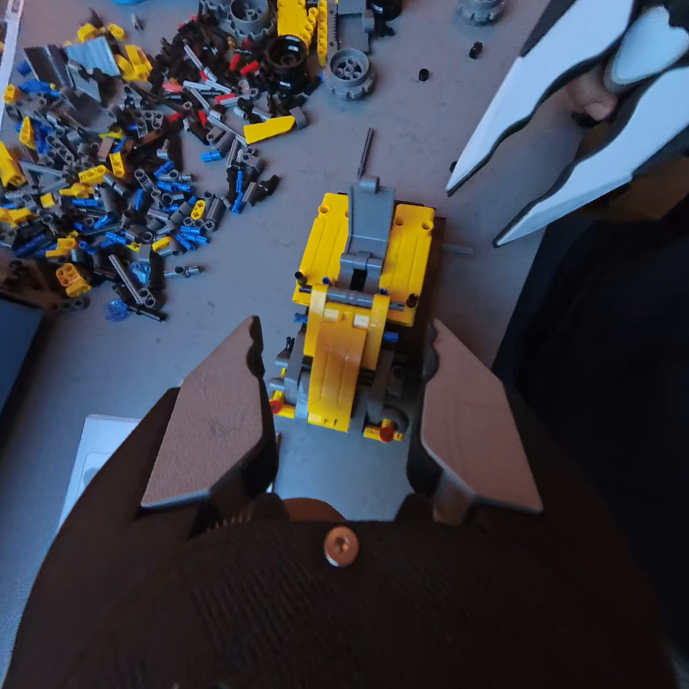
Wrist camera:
1. Is the half-built yellow toy vehicle @ 357,298 farther from the camera than the grey tabletop @ 335,123, or is it the other way around?
grey tabletop
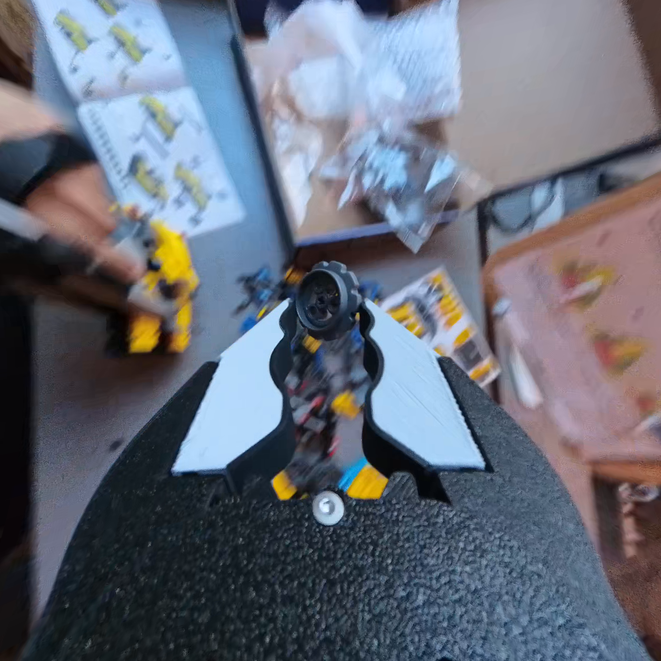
2. Is the matt dark plastic wheel @ 323,302 farther from the camera than the surface at 581,27, or is it the other way around?
surface at 581,27
